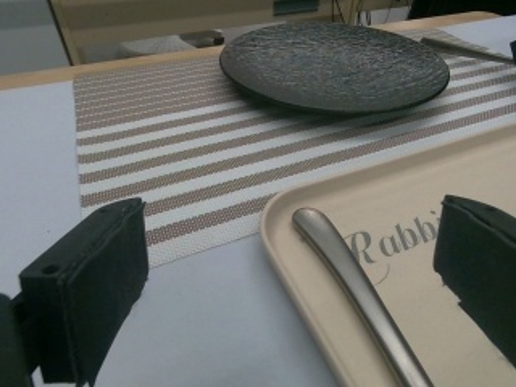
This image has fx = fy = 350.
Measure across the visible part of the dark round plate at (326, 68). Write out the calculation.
True size ≈ 19.8 cm
Edges: (221, 57), (448, 79)
Size in pixels = √((448 − 221)² + (79 − 57)²) = 228 px
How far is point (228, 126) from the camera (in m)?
0.277
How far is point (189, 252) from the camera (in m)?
0.184
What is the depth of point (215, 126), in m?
0.277
